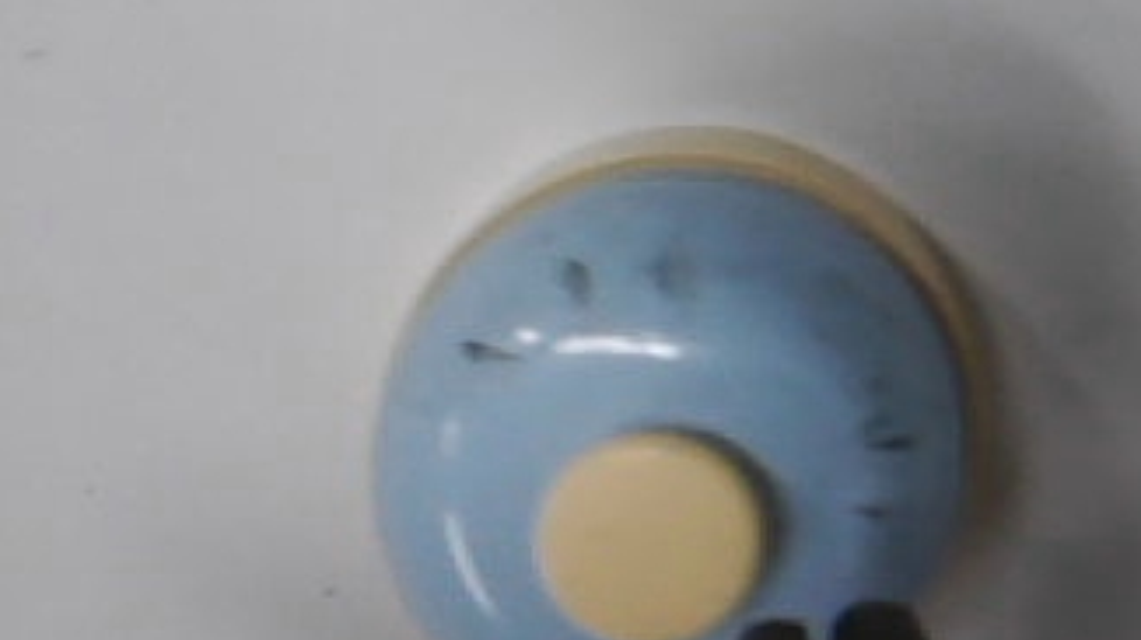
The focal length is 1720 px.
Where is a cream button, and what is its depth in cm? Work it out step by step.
Location: (649, 540)
Edges: (537, 540), (768, 540)
Apparent size = 768 - 537 = 231 px
Real size ≈ 2.0 cm
Distance from the camera = focal length × real size / apparent size = 1720 × 2.0 / 231 = 14.9 cm
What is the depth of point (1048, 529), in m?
0.191
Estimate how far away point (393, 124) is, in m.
0.181
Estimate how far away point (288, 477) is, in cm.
18.9
